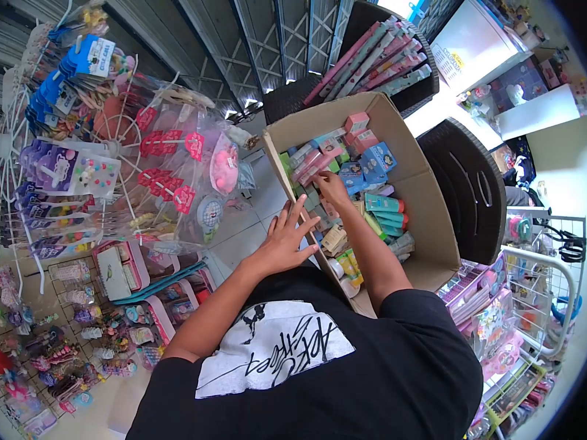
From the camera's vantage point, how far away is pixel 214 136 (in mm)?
418

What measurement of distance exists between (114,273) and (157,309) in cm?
22.6

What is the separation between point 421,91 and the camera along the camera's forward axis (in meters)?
0.498

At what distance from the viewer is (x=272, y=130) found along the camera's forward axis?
518mm

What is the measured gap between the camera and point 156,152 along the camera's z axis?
0.339 m

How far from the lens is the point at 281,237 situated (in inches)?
17.76

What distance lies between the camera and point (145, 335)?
0.712 metres

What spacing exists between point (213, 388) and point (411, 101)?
80.4 centimetres

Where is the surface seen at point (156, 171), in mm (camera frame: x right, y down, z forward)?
(-242, -87, 343)

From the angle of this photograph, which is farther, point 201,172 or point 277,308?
point 201,172

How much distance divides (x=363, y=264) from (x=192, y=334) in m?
0.363

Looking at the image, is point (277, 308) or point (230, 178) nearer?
point (277, 308)

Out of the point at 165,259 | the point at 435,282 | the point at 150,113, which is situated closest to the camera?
the point at 150,113

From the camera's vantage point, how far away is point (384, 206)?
68.8 centimetres

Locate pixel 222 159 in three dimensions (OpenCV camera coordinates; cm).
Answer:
(-13.9, -12.1, 42.1)

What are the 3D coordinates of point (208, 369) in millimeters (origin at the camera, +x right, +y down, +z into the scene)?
(-102, 191, 225)

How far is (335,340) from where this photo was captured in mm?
236

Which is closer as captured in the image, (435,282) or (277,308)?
(277,308)

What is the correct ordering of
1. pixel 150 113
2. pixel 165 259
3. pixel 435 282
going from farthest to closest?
pixel 165 259 > pixel 435 282 > pixel 150 113

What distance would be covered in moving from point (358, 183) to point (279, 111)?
1.525 ft

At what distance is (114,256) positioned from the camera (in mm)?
672

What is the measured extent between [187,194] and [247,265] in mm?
168

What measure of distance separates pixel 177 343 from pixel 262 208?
1099 millimetres
